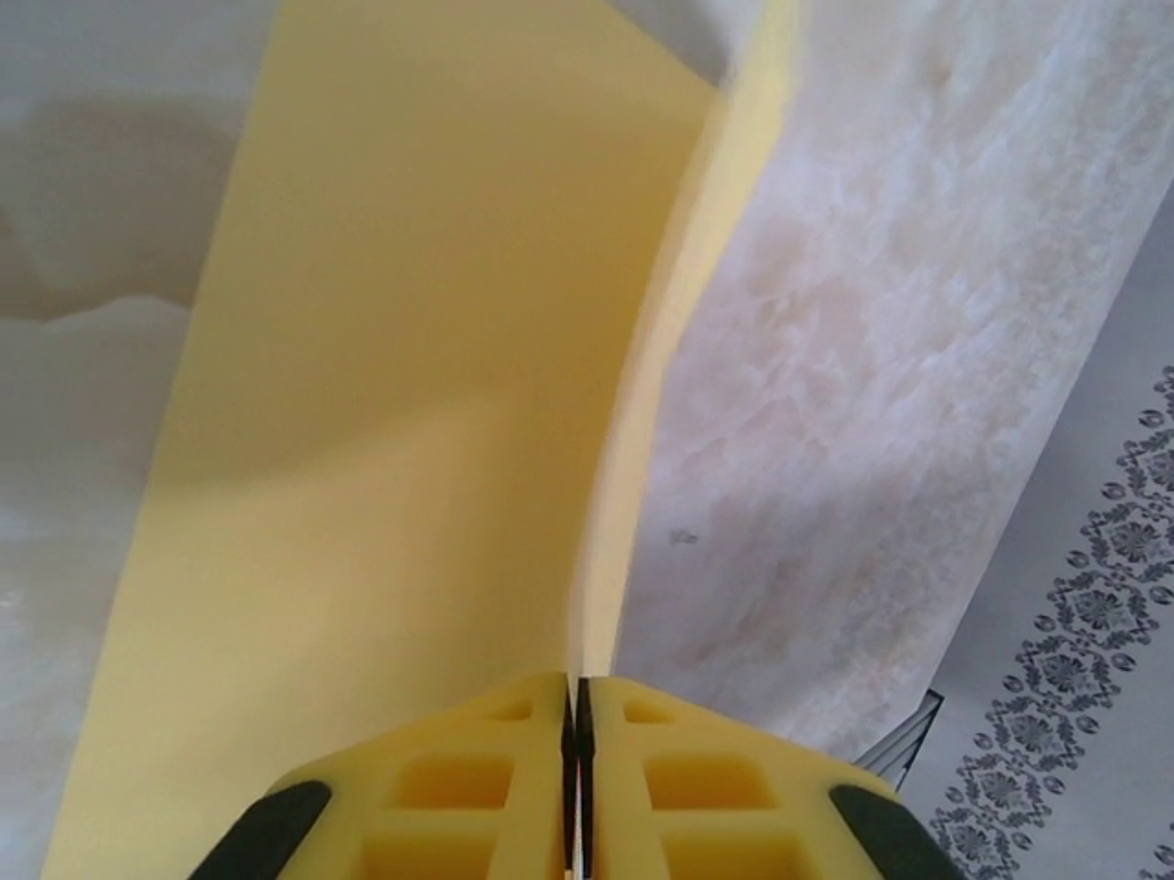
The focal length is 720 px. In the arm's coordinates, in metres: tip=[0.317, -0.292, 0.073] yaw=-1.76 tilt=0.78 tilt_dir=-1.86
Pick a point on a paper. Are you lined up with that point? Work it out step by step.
Paper: pixel (404, 367)
Going straight down, the gripper lands at: (357, 521)
Error right in the picture ≈ 0.013 m
Error up in the picture ≈ 0.026 m
Picture right, in the arm's axes = (cos(yaw), sin(yaw)) = (cos(-1.76), sin(-1.76)) = (-0.188, -0.982)
Picture up, in the arm's axes = (-sin(yaw), cos(yaw)) = (0.982, -0.188)
Move = error right × picture right + error up × picture up = 0.013 × (-0.188, -0.982) + 0.026 × (0.982, -0.188) = (0.023, -0.018) m
Goal = tip + move = (0.317, -0.292) + (0.023, -0.018) = (0.340, -0.310) m
Length of the move = √(0.023² + (-0.018)²) = 0.029 m
Lined up (within 0.02 m)? 0.029 ≥ 0.02, so no
